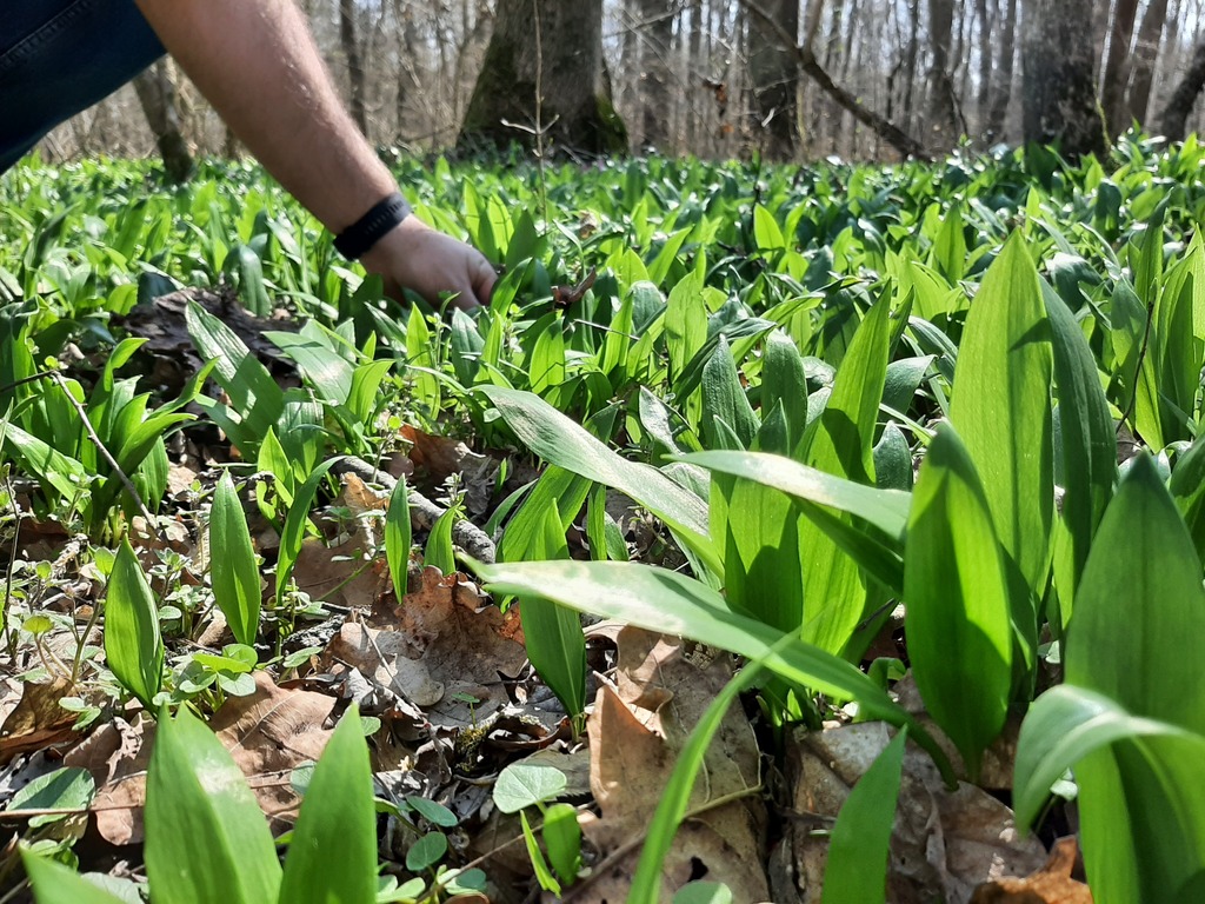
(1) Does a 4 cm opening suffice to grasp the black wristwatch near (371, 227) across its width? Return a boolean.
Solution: True
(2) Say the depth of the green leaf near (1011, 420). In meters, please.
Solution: 0.455
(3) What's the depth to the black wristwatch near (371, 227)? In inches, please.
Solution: 37.3
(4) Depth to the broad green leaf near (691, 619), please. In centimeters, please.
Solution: 40.1
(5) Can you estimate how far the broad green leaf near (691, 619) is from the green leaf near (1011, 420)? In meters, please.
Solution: 0.143
